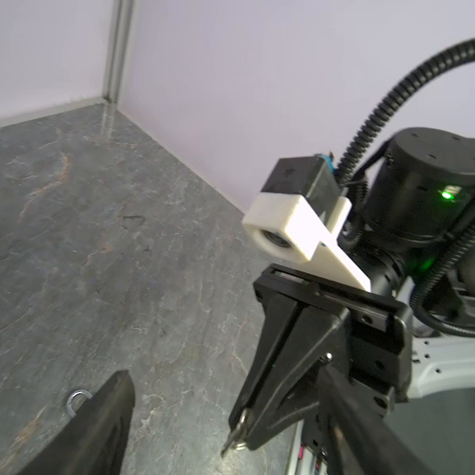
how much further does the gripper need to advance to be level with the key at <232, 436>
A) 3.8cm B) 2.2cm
B) 2.2cm
